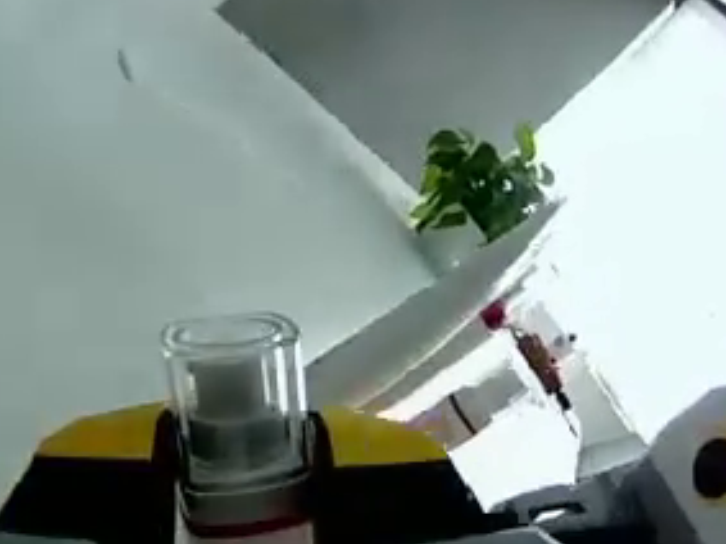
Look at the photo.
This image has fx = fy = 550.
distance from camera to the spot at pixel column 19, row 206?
207 mm
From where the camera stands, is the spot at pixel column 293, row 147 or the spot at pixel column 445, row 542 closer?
the spot at pixel column 445, row 542
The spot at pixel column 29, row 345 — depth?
173 mm
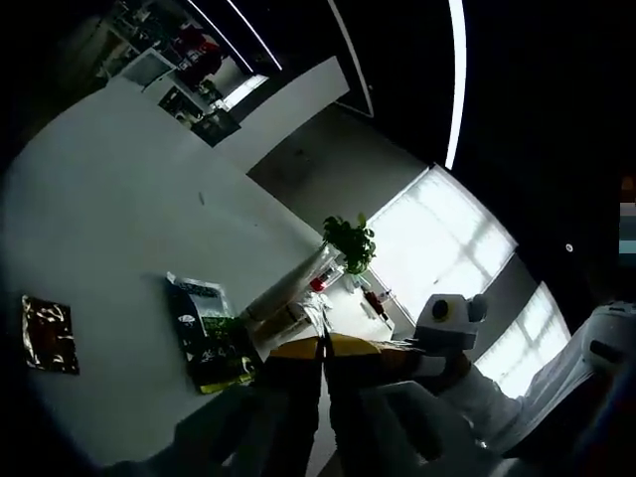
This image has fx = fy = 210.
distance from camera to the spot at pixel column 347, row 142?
3238 mm
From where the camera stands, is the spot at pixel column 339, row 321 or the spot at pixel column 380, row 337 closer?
the spot at pixel column 339, row 321
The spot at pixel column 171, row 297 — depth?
203 mm
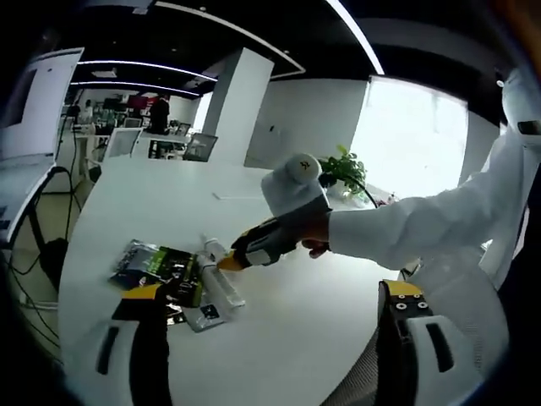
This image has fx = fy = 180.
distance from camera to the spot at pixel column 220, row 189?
679 mm
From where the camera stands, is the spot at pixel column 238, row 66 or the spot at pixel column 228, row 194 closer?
the spot at pixel column 228, row 194
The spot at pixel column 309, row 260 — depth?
392 mm
